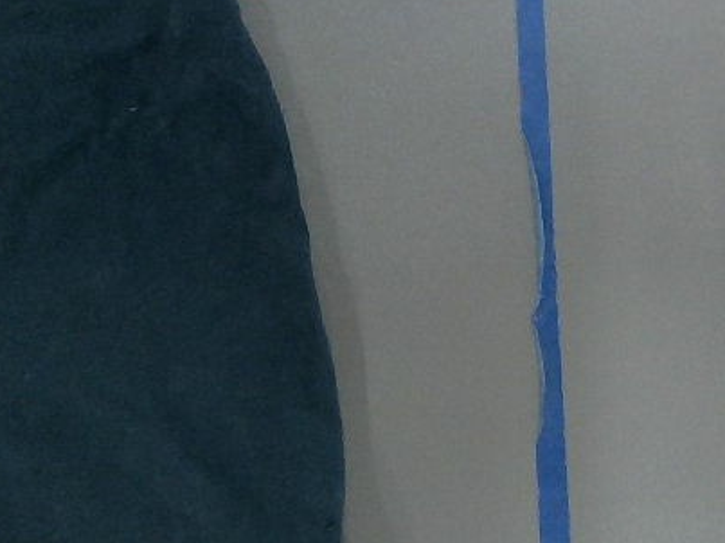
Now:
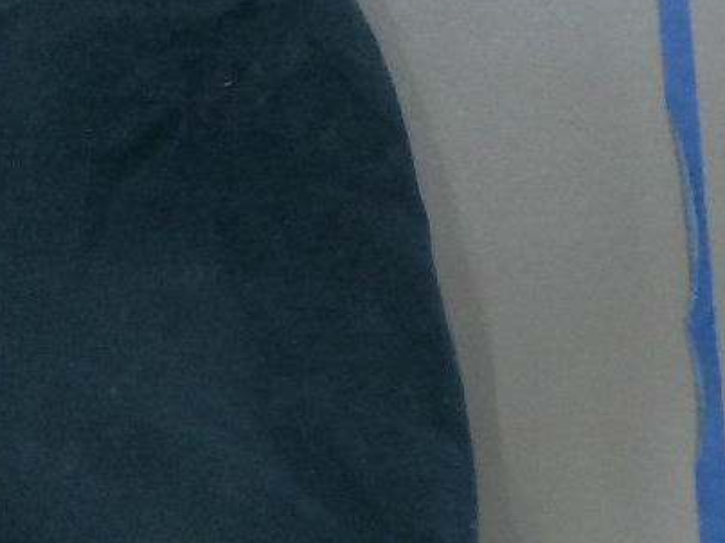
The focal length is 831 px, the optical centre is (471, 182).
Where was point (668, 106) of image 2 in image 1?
[522, 130]
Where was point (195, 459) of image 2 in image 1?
[100, 436]
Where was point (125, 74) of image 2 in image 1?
[44, 99]
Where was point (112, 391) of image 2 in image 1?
[29, 376]
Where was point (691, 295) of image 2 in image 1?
[538, 296]
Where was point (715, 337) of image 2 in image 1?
[558, 332]
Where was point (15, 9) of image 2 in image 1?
out of view
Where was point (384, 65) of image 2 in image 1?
[271, 92]
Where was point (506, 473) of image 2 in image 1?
[372, 450]
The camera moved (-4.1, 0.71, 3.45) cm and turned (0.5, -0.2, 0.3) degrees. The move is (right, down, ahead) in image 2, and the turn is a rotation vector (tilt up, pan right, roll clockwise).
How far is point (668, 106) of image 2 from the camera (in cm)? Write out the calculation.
Match in image 1: (522, 130)
Lens distortion: small
With the camera's turn undone = (522, 130) rotated by (-0.5, 0.2, -0.3) degrees = (525, 137)
Shift in x = 525 − 668 = -143 px
Pixels from centre = 525 − 471 = 54 px
Depth = (focal length × move right − pixels from centre × move ahead) ÷ shift = (831 × (-4.1) − 54 × 3.45) ÷ (-143) = (-3407.1 − 186.3) ÷ (-143) = -3593.4 ÷ (-143) = 25.1 cm
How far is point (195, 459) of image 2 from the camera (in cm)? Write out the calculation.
Match in image 1: (100, 436)
Lens distortion: small
With the camera's turn undone = (100, 436) rotated by (-0.5, 0.2, -0.3) degrees = (104, 445)
Shift in x = 104 − 195 = -91 px
Pixels from centre = 104 − 471 = -367 px
Depth = (focal length × move right − pixels from centre × move ahead) ÷ shift = (831 × (-4.1) − (-367) × 3.45) ÷ (-91) = (-3407.1 − (-1266.15)) ÷ (-91) = -2140.95 ÷ (-91) = 23.5 cm
